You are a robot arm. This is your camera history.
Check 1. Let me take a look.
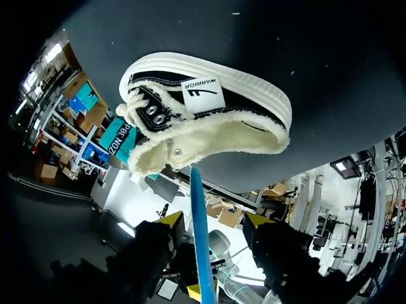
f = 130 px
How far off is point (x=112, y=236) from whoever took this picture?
Point (x=112, y=236) sits about 2.73 metres away.
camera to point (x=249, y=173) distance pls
Roughly 0.37 metres from the viewpoint.
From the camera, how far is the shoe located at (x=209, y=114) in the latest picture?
Roughly 0.10 metres.
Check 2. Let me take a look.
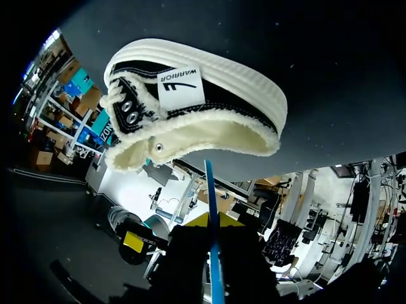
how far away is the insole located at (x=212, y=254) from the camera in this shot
Around 0.08 metres.
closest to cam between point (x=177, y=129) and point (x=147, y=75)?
I'd say point (x=147, y=75).
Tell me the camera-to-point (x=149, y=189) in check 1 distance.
Close to 3.33 metres.
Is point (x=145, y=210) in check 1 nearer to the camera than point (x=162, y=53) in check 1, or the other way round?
Looks like point (x=162, y=53) in check 1.
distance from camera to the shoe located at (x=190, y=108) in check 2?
Roughly 0.09 metres.
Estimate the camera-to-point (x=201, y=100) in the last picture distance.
It's about 0.09 metres away.
